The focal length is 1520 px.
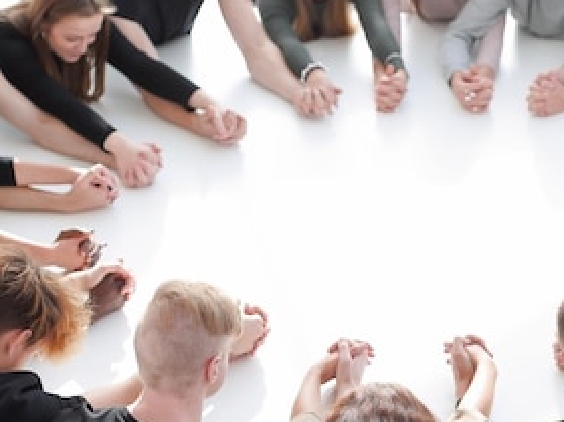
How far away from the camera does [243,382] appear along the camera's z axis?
3.27m

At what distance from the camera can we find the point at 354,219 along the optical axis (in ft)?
12.6

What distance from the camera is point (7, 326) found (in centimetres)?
288

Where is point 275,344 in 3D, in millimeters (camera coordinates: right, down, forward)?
(-13, 297, 3392)

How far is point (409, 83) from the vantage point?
4484 mm

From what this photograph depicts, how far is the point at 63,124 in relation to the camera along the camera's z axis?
4.20 meters

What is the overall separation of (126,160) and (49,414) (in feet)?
4.40

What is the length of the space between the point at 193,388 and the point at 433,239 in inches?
45.7

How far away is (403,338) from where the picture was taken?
11.1 feet

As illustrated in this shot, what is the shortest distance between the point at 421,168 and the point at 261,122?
526mm

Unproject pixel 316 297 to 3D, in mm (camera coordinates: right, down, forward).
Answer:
(80, 202, 3544)

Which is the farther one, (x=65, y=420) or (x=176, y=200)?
(x=176, y=200)

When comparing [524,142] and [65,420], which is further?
[524,142]

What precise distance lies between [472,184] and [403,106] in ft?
1.63

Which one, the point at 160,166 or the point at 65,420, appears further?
the point at 160,166

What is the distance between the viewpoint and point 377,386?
2.71 meters

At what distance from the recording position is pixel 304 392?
10.1 feet

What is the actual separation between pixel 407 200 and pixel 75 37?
1016 mm

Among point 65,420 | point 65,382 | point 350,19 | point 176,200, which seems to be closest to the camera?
point 65,420

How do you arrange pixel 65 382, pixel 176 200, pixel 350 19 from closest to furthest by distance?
pixel 65 382 → pixel 176 200 → pixel 350 19

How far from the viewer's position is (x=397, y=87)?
436cm

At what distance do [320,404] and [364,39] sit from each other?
6.14 ft

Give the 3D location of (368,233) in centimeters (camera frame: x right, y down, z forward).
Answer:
(22, 6, 378)
